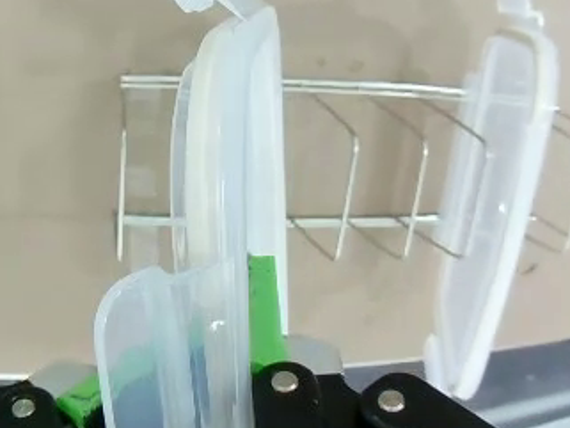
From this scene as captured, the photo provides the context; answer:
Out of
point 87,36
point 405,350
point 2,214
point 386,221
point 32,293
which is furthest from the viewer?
point 405,350

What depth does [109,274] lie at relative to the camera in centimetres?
41.0

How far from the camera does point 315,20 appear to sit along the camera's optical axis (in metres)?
0.382

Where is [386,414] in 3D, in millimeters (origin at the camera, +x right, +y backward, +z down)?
(17, -103, 33)

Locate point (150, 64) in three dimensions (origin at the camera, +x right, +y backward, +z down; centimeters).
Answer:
(-7.9, -36.7, -8.7)

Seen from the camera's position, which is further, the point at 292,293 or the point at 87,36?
the point at 292,293

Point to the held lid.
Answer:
[212,302]

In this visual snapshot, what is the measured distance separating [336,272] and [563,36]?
0.238 m

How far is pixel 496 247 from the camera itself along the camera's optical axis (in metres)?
0.275

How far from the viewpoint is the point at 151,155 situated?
38.7cm

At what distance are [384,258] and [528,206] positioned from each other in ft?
0.661

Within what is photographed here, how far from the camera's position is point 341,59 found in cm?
39.6

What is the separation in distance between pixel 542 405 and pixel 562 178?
169.9 cm

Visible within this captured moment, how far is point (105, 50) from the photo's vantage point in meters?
0.358

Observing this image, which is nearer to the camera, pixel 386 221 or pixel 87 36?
pixel 87 36

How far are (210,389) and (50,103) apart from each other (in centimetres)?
29.0

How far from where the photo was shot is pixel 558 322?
1.747 feet

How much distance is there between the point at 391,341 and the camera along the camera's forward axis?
48.7 centimetres
